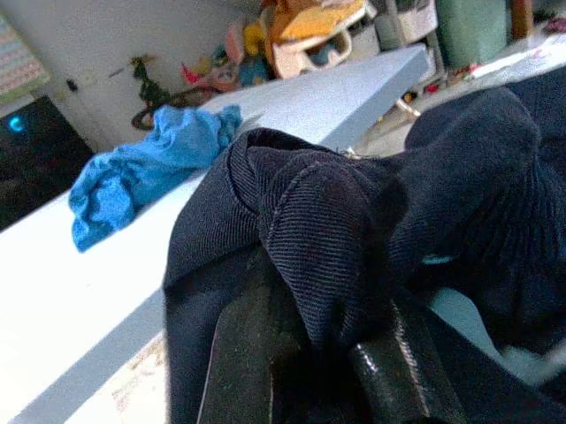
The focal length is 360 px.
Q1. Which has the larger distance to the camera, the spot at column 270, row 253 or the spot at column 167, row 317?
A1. spot at column 167, row 317

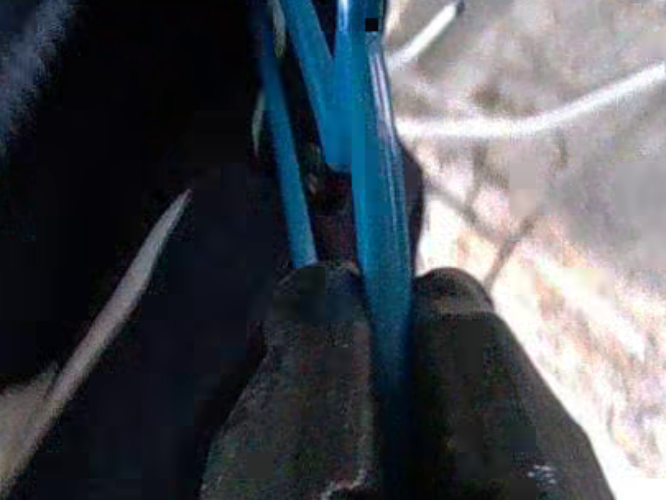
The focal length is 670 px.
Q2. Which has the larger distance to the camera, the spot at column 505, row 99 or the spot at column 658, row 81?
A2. spot at column 505, row 99

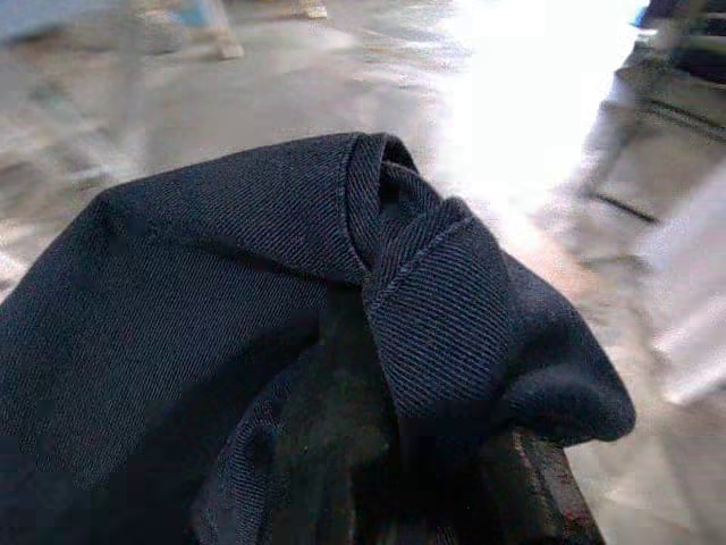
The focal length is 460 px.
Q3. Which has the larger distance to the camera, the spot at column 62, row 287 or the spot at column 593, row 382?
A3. spot at column 62, row 287

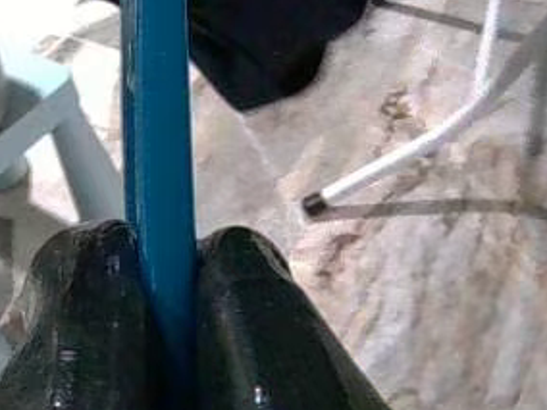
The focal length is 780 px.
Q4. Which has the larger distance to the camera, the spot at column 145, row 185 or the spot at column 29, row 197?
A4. spot at column 29, row 197

